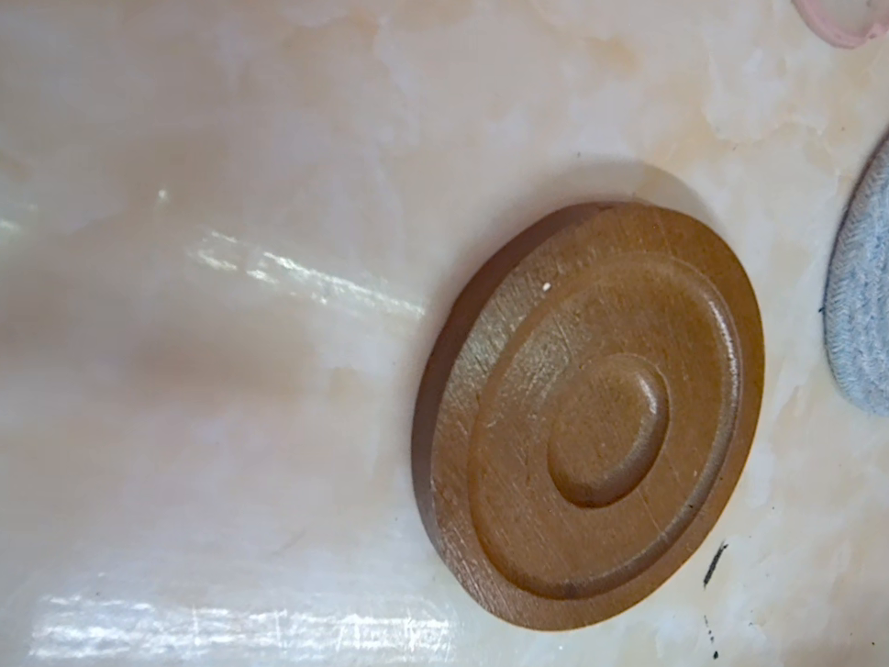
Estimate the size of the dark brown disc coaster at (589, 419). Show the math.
Physical size ~ 10.5 cm
Edges: (511, 622), (658, 207)
Size in pixels = sqrt((658 - 511)**2 + (622 - 207)**2) = 440 px
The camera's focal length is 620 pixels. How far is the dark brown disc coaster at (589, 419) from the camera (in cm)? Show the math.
Depth = focal length * physical size / size in pixels = 620 * 10.5 / 440 = 14.8 cm
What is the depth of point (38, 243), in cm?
10.4
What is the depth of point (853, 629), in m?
0.278
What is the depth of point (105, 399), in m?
0.115
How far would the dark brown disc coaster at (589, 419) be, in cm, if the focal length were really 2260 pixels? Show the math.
Depth = focal length * physical size / size in pixels = 2260 * 10.5 / 440 = 53.9 cm
